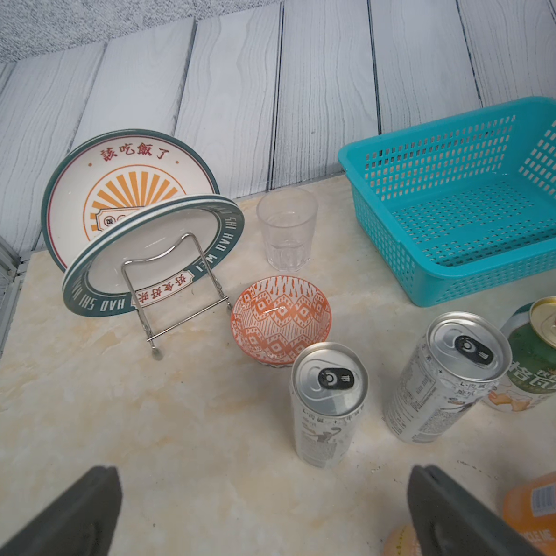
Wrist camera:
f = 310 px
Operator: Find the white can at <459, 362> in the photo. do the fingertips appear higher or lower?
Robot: lower
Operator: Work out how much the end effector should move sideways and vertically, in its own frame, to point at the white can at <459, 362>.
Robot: 14.1 cm right / 4.7 cm down
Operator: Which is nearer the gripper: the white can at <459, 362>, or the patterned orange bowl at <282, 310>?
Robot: white can
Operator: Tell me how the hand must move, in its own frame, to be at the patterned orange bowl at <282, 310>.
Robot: 3.6 cm right / 11.0 cm down / 29.2 cm forward
